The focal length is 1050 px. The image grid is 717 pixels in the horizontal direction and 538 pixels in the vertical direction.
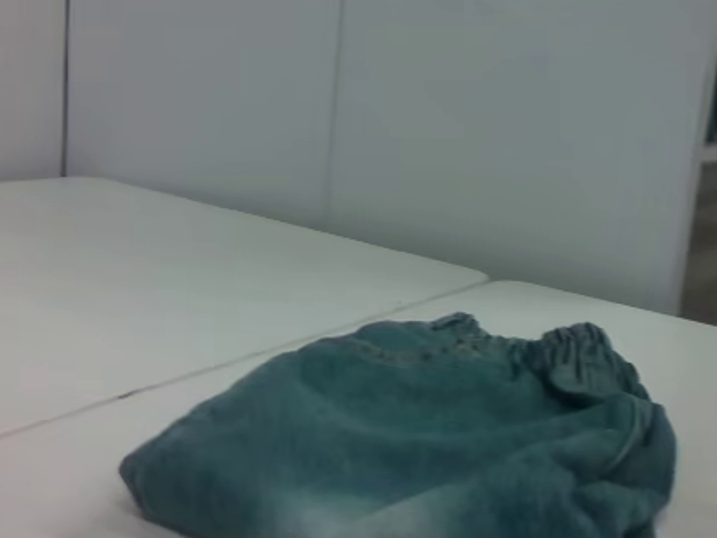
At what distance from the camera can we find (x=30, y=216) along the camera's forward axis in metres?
1.098

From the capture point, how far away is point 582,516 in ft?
1.450

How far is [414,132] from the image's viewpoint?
1.105m

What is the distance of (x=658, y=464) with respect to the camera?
543 millimetres

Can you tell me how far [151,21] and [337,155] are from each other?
0.965 feet

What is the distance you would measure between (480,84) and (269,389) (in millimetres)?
604

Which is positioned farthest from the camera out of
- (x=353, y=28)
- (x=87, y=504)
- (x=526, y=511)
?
(x=353, y=28)

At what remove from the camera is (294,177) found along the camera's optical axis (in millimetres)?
1191

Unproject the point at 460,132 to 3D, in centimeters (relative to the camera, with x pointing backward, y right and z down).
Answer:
(-107.8, 10.5, -14.0)

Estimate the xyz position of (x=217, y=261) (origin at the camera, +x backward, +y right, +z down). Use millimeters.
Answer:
(-979, -131, -7)

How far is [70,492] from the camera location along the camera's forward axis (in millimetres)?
512

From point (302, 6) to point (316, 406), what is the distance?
2.341ft

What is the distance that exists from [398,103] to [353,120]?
0.058m

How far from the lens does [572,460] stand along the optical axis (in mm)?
482

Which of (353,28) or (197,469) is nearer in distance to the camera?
(197,469)

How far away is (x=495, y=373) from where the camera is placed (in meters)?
0.608

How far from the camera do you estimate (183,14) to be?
4.016 ft

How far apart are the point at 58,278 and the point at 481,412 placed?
437 millimetres

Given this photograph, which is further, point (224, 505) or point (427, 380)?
point (427, 380)

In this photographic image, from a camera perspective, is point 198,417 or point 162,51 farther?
point 162,51

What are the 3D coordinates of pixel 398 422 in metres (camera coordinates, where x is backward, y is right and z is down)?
(-0.553, 0.021, 0.080)

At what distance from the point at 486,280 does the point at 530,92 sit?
19.1cm

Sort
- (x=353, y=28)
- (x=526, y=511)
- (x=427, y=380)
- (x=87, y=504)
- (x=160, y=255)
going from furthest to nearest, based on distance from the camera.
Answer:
(x=353, y=28), (x=160, y=255), (x=427, y=380), (x=87, y=504), (x=526, y=511)
